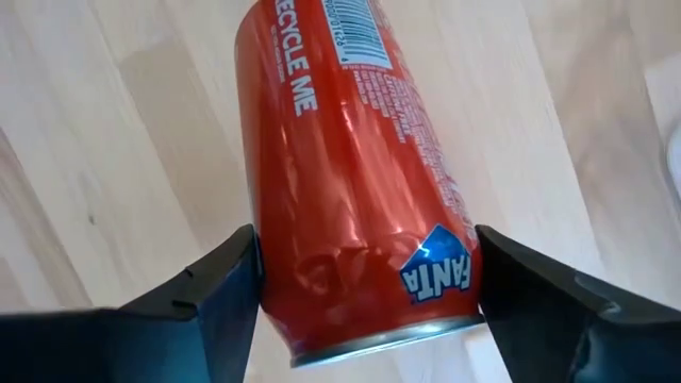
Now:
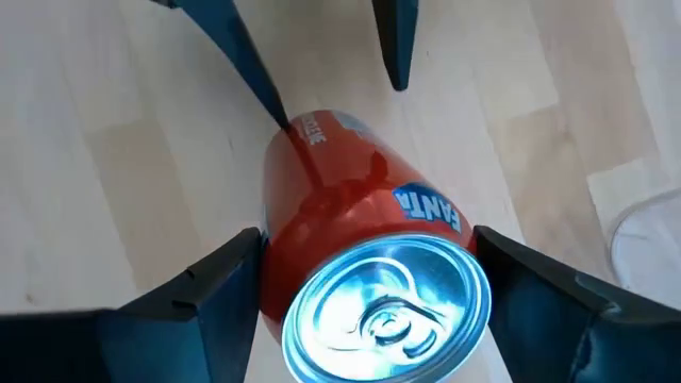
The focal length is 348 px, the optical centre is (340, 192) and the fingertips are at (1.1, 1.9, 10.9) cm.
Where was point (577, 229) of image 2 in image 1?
[628, 129]
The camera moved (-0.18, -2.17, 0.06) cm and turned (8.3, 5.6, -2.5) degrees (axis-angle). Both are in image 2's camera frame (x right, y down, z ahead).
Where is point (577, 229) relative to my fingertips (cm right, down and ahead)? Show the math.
In image 1: (628, 129)
Lens distortion: small
Without the rotation = (628, 129) rotated by (-8.3, -5.6, 2.5) degrees = (573, 194)
Disparity in y = 194 − 229 = -35 px
Pixels from centre = 194 − 192 = 2 px
Depth = (focal length × move down − pixels from centre × move ahead) ÷ disparity = (348 × (-2.17) − 2 × 0.06) ÷ (-35) = (-755.16 − 0.12) ÷ (-35) = -755.28 ÷ (-35) = 21.6 cm
Right of the camera = (x − centre x) × depth ÷ focal length = (577 − 340) × 21.6 ÷ 348 = 14.7 cm
Down from the camera = (y − centre y) × depth ÷ focal length = (229 − 192) × 21.6 ÷ 348 = 2.3 cm
Offset = (right, down, depth) − fingertips = (14.7, 2.3, 21.6) − (1.1, 1.9, 10.9) = (13.6, 0.4, 10.7) cm
Between the fingers? no
